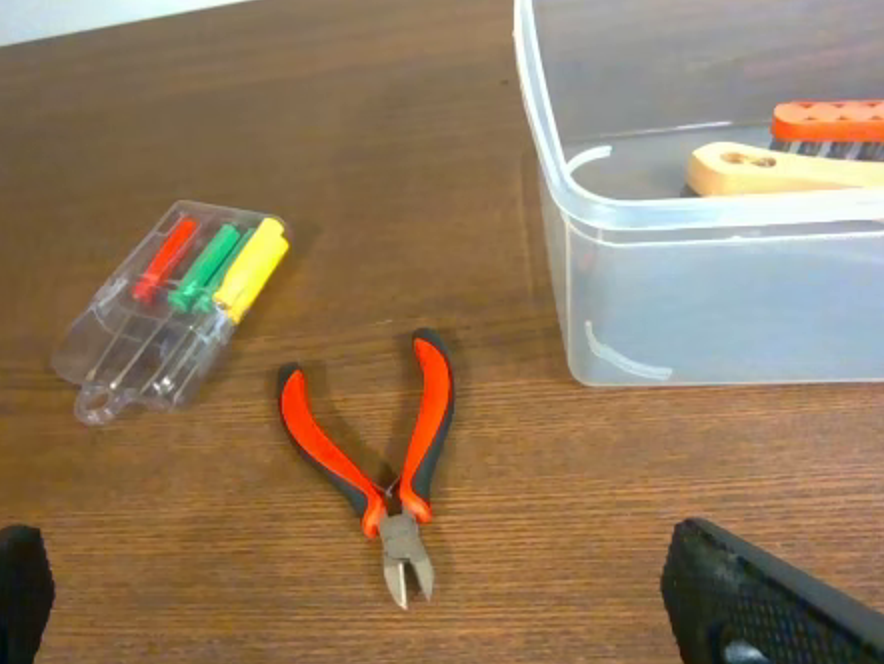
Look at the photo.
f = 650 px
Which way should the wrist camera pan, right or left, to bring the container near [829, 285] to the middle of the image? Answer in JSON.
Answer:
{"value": "right"}
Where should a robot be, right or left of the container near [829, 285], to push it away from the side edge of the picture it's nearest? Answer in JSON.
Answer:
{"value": "right"}
